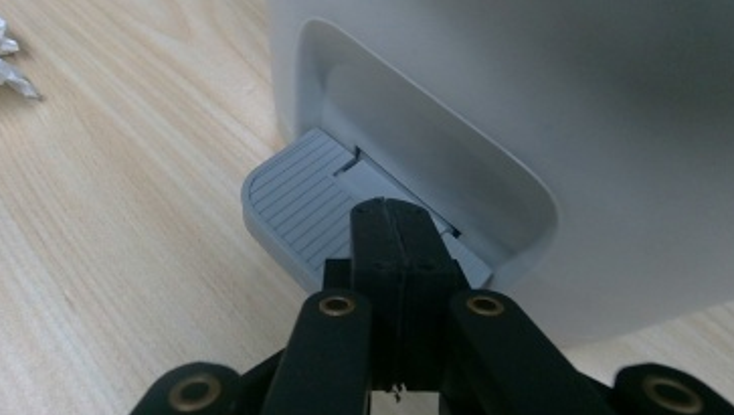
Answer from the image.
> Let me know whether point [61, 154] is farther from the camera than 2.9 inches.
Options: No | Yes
Yes
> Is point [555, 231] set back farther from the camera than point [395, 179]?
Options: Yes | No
No
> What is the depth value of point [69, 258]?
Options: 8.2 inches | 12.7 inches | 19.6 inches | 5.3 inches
5.3 inches
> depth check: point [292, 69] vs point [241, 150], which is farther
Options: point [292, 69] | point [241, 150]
point [241, 150]
